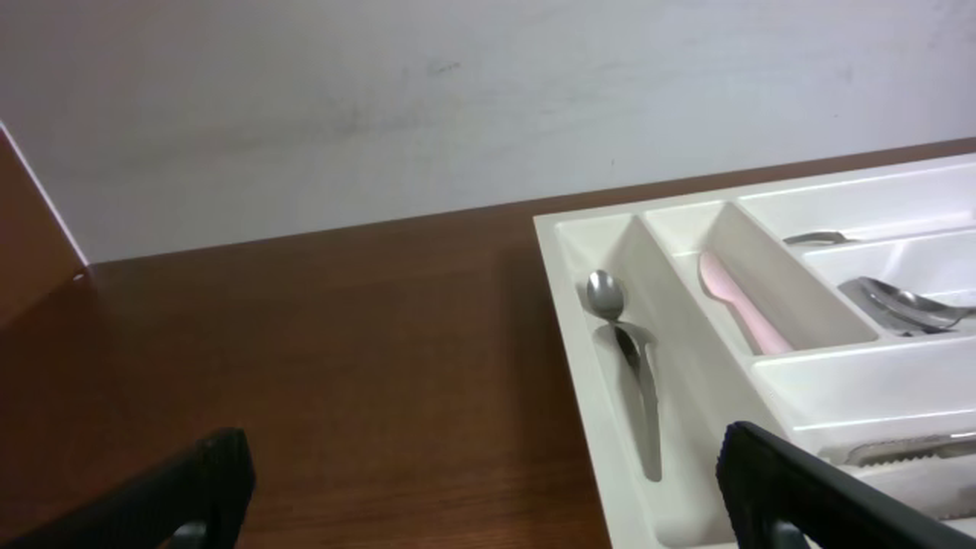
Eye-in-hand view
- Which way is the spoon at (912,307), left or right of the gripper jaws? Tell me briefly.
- Right, no doubt.
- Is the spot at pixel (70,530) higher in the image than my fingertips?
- No.
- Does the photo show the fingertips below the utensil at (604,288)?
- Yes.
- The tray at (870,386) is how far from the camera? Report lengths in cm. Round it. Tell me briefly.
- About 27 centimeters from the camera.
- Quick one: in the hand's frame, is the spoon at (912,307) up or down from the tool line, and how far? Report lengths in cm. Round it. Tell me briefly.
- It's 10 centimeters down in the gripper's frame.
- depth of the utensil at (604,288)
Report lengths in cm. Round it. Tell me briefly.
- 41 centimeters.
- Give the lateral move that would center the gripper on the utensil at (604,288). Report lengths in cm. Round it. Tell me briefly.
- 9 centimeters to the right, approximately.
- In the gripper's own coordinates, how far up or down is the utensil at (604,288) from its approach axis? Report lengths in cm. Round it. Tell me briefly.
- Move 12 centimeters down.
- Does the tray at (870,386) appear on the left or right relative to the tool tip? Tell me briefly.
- Looks like right.
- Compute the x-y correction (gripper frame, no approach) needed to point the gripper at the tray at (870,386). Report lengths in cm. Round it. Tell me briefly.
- Go 21 centimeters to the right and 10 centimeters down.
